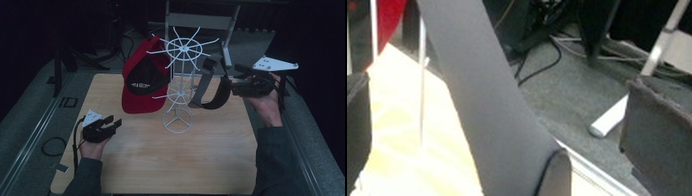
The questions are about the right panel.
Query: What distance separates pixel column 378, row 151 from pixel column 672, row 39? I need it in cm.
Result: 141.7 cm.
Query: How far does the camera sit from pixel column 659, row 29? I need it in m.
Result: 2.081 m.
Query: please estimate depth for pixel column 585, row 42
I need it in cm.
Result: 191.6 cm.
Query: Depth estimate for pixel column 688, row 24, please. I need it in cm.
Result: 180.4 cm.
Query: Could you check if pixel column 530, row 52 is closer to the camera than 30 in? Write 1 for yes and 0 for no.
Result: 0
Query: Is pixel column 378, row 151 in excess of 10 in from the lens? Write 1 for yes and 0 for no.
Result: 1
